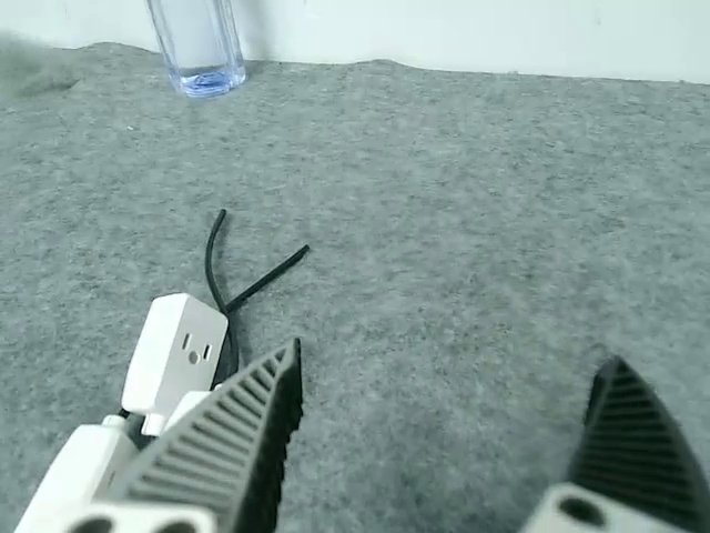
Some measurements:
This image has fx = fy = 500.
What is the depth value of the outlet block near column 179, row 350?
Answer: 20.3 cm
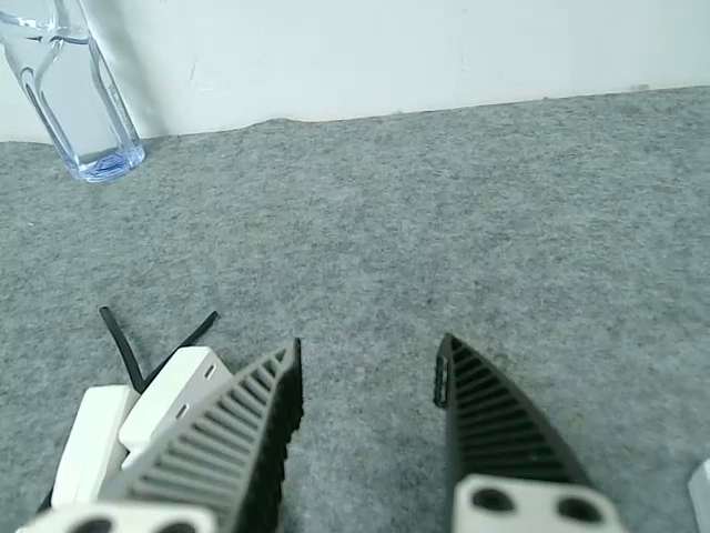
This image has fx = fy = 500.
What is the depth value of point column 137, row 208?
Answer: 36.6 cm
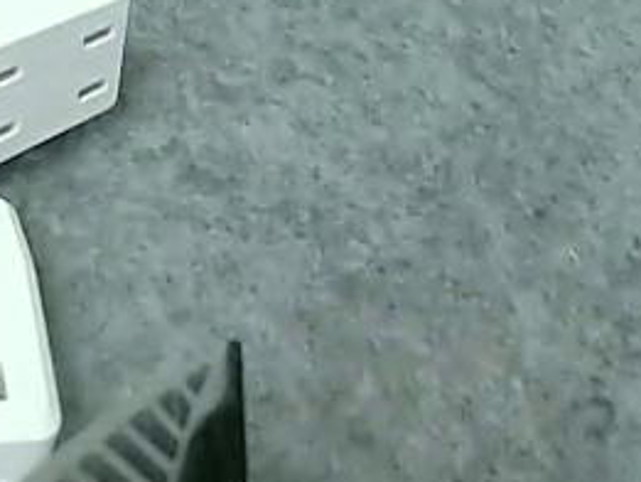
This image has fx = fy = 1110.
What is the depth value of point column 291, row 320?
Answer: 21.6 cm
